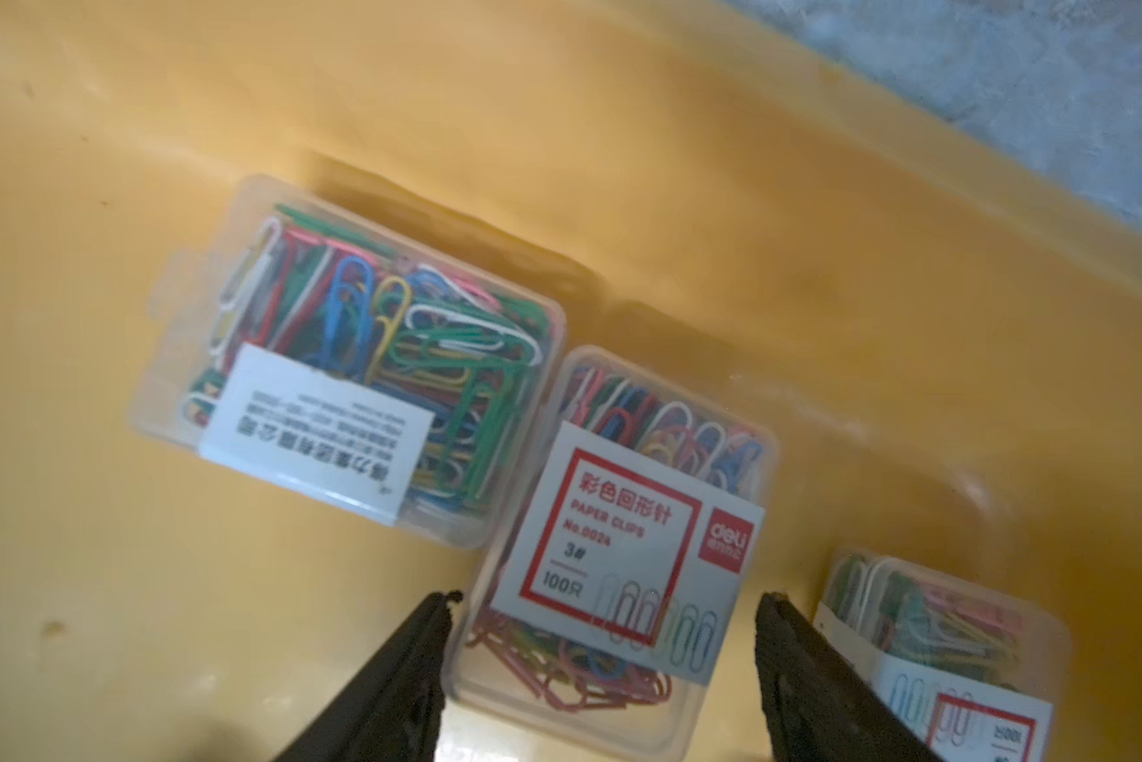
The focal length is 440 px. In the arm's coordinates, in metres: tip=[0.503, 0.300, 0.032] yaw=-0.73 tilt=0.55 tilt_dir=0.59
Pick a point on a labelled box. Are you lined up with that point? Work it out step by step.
Labelled box: pixel (613, 547)
Going straight down, the gripper lands at: (599, 622)
Error right in the image ≈ 0.001 m
Error up in the image ≈ 0.017 m
Image right, in the arm's axes = (cos(yaw), sin(yaw)) = (cos(-0.73), sin(-0.73)) = (0.745, -0.667)
Image up, in the arm's axes = (-sin(yaw), cos(yaw)) = (0.667, 0.745)
Move = error right * image right + error up * image up = 0.001 * (0.745, -0.667) + 0.017 * (0.667, 0.745) = (0.012, 0.012) m
Goal = tip + move = (0.503, 0.300) + (0.012, 0.012) = (0.515, 0.312) m
Distance to move = sqrt(0.012^2 + 0.012^2) = 0.017 m
Lined up (within 0.02 m)? 0.017 < 0.02, so yes
